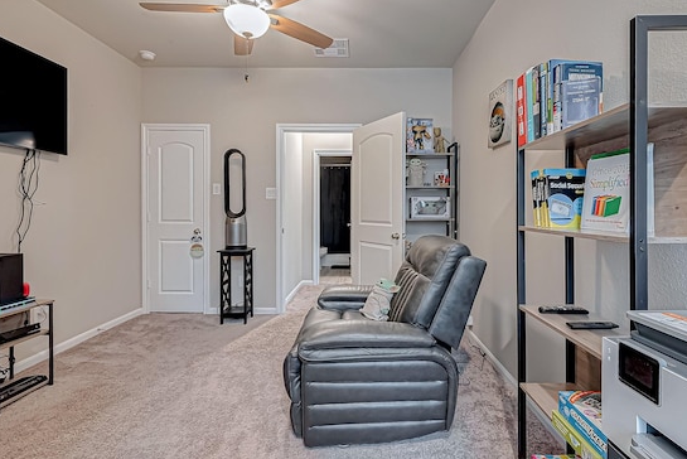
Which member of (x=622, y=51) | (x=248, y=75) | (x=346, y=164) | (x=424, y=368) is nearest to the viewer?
(x=622, y=51)

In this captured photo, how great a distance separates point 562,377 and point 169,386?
2306mm

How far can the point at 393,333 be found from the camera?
1.85m

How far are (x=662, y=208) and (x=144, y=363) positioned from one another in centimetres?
322

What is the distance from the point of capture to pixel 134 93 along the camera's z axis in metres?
4.27

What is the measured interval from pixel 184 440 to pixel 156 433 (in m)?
0.18

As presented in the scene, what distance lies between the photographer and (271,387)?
2.58m

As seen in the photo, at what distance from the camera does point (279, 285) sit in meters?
4.41

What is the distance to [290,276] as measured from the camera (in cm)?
529

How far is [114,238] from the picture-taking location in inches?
157

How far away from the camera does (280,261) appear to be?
4.41 meters

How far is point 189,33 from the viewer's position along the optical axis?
3472mm

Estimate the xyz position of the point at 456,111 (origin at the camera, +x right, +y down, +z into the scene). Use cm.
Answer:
(115, -119, 403)

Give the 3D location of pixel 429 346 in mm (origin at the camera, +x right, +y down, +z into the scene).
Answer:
(397, 537, 1848)

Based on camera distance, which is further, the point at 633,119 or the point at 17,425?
the point at 17,425

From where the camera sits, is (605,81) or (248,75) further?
(248,75)

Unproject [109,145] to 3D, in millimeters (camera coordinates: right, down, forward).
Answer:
(-2201, -791, 3885)

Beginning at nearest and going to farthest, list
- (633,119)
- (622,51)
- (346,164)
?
(633,119), (622,51), (346,164)

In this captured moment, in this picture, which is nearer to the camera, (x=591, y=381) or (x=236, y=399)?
(x=591, y=381)

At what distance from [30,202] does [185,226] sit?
156cm

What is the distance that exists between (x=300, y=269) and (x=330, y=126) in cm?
253

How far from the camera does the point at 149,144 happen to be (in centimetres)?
441

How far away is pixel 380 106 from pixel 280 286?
2.22 m
